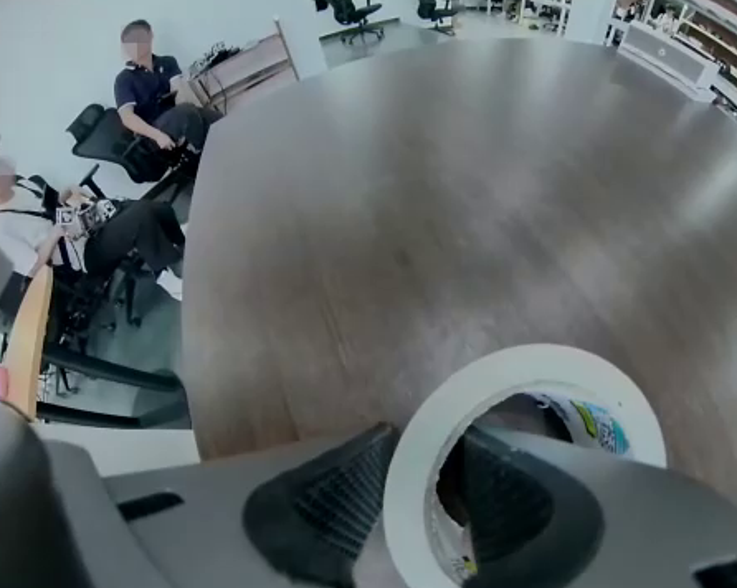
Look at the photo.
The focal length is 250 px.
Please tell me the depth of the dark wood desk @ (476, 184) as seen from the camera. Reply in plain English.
Looks like 190 mm.

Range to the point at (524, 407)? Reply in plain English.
It's 104 mm away.

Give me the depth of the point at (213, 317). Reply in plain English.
199 mm from the camera.

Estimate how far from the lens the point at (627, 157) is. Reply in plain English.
I'd estimate 167 mm.

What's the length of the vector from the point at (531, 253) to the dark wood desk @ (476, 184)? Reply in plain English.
Around 80 mm.

